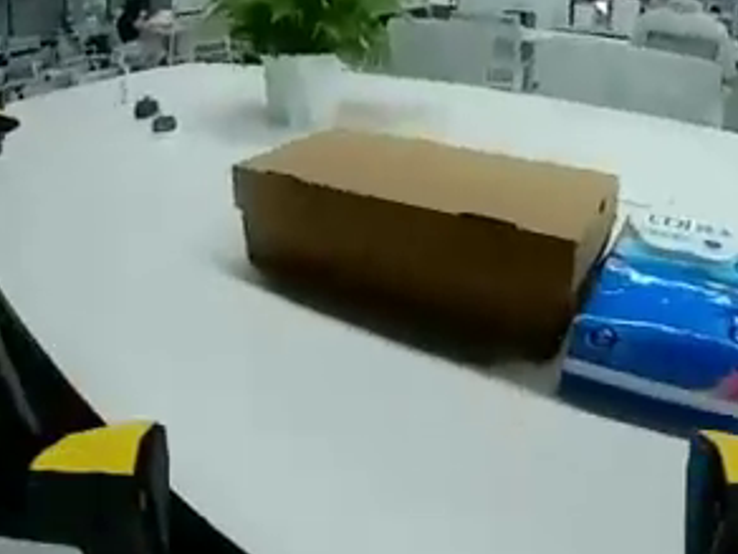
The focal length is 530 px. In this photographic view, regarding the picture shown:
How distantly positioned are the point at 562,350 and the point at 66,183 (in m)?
0.710

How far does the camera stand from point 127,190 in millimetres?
675

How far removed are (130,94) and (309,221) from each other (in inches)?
44.95

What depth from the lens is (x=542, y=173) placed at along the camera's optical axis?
16.64 inches

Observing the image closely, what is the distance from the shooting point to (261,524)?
258mm

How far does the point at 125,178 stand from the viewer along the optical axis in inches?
28.27

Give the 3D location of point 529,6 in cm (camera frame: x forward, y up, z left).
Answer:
(470.8, 270.4, -161.2)

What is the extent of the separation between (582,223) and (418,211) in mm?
114

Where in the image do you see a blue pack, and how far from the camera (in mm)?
(673, 320), 288 mm

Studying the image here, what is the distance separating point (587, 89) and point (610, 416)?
1132 mm

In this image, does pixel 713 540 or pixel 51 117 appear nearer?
pixel 713 540

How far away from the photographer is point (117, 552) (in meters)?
0.070

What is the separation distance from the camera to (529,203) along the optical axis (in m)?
0.369

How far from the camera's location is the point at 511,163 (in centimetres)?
44.6

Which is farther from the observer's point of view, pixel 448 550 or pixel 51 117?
pixel 51 117

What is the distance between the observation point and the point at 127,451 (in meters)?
0.096

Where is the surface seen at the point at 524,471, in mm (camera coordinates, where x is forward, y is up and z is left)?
(286, -115, -87)

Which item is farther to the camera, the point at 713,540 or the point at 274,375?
the point at 274,375
